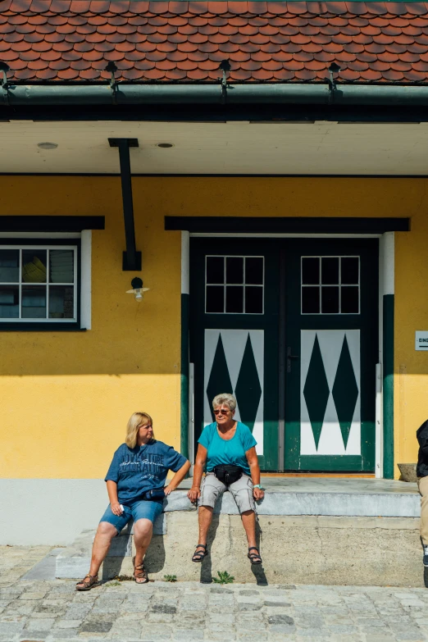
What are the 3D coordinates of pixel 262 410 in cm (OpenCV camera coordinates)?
(49, 89, 826)

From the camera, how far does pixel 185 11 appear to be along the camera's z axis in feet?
23.7

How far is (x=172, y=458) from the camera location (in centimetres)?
679

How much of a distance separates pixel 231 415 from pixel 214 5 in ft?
11.9

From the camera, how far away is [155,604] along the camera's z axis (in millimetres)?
5902

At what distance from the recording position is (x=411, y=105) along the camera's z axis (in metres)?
6.27

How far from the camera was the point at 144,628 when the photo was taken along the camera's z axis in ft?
17.8

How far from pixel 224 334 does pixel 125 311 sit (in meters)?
1.05

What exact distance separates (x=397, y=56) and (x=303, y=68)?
2.70 ft

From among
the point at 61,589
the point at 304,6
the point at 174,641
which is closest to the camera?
the point at 174,641

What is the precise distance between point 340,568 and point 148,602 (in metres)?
1.60

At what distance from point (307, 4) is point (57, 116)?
8.56 ft

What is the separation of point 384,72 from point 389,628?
13.5ft

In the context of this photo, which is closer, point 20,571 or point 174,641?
point 174,641

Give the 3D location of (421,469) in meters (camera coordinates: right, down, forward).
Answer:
(1.70, 1.21, 6.76)

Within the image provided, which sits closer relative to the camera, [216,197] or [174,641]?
[174,641]

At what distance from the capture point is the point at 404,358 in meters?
7.94

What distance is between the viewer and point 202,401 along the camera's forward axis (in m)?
8.27

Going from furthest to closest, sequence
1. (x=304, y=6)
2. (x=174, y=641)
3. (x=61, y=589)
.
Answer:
(x=304, y=6)
(x=61, y=589)
(x=174, y=641)

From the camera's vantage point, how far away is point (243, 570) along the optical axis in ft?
21.5

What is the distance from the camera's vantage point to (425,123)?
6.47m

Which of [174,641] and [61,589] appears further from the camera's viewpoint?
[61,589]

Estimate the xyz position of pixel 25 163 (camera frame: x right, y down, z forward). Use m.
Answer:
(-1.73, -1.45, 7.63)
